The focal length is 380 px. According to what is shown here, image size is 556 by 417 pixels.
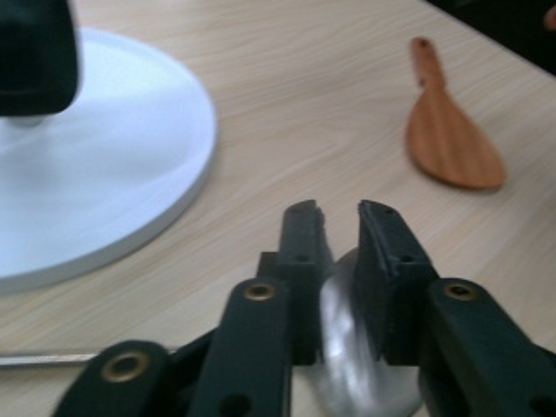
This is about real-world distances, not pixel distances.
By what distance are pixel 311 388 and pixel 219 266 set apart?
76mm

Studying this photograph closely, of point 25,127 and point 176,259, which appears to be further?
point 25,127

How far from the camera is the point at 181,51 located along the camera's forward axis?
12.20 inches

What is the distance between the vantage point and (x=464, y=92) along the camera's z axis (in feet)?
1.13

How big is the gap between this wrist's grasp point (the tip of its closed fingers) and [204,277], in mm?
95

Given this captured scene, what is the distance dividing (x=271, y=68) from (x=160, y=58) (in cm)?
8.8

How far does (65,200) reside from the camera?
190mm

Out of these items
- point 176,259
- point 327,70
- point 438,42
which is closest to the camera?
point 176,259

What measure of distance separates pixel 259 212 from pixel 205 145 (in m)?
0.05

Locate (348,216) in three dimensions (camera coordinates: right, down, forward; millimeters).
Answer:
(42, 5, 224)

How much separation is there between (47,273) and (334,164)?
0.17 m

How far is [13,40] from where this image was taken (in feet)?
0.45

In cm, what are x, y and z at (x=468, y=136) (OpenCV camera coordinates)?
(15.0, -5.7, 28.7)

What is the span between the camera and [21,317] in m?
0.16

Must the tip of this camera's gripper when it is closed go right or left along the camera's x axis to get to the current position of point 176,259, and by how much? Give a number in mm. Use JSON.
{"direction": "left", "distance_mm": 67}

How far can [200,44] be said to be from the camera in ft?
1.06

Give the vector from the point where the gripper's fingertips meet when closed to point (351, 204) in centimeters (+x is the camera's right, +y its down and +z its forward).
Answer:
(2.9, -1.0, 11.9)

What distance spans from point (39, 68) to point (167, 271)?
98mm

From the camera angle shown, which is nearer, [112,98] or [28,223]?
[28,223]

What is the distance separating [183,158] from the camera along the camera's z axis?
0.22 m

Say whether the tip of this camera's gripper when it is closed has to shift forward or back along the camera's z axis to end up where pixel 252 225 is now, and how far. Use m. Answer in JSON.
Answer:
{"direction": "forward", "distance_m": 0.098}

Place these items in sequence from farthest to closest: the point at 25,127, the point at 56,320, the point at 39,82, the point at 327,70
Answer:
the point at 327,70 > the point at 25,127 > the point at 56,320 > the point at 39,82

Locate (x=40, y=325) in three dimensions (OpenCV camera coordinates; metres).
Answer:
(-0.098, 0.049, 0.162)

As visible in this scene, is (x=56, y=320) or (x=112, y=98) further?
(x=112, y=98)

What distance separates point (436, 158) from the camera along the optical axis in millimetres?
262

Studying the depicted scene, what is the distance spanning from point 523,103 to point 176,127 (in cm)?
32.7

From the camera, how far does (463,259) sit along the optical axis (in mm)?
215
